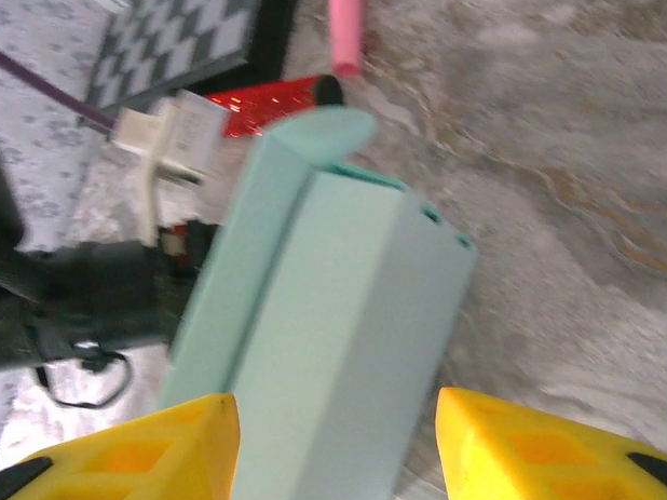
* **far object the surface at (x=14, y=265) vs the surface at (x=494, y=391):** The surface at (x=494, y=391).
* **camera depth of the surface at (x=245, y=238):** 0.15 meters.
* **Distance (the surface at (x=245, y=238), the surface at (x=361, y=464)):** 0.12 meters.
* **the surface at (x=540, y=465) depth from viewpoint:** 0.06 meters.
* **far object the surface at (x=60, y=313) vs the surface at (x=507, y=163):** The surface at (x=507, y=163).
